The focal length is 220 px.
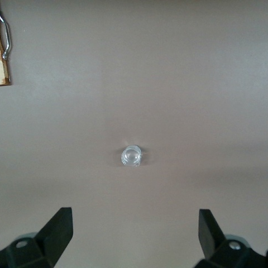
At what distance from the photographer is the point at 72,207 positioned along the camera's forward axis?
62.9 cm

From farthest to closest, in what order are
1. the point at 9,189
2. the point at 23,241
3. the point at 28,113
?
the point at 9,189, the point at 28,113, the point at 23,241

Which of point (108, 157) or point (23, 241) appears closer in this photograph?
point (23, 241)

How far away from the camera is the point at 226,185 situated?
23.00 inches

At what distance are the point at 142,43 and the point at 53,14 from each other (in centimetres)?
23.2

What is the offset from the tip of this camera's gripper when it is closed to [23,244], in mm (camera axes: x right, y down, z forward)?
(-56, -8, -57)

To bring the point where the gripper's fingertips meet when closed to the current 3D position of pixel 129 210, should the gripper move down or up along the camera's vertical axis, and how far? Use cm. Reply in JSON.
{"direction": "down", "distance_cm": 15.9}

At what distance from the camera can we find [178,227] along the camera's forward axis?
0.614 m

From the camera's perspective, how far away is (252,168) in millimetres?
571

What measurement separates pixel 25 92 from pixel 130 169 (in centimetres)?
34.6

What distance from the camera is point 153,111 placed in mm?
569

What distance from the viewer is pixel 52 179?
0.620 m

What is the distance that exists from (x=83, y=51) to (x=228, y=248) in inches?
21.95

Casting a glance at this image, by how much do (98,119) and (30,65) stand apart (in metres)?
0.221

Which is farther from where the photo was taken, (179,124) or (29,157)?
(29,157)

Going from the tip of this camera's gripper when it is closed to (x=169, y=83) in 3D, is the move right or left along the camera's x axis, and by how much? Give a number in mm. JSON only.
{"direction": "right", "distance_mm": 90}

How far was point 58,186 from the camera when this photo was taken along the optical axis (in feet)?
2.041

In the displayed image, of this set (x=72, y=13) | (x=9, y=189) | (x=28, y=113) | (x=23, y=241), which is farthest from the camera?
(x=9, y=189)

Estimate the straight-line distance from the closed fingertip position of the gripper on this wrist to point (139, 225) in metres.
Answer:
0.503

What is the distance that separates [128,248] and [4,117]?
0.503 meters

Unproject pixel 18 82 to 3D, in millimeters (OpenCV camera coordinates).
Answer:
(-299, -134, 585)

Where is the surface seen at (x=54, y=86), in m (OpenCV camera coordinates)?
(-0.207, -0.123, 0.580)

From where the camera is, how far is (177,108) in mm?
563

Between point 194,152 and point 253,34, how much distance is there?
0.336 metres

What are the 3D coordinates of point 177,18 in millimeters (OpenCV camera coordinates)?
(108, -288, 529)

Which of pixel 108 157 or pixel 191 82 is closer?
pixel 191 82

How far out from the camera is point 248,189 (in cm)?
58.1
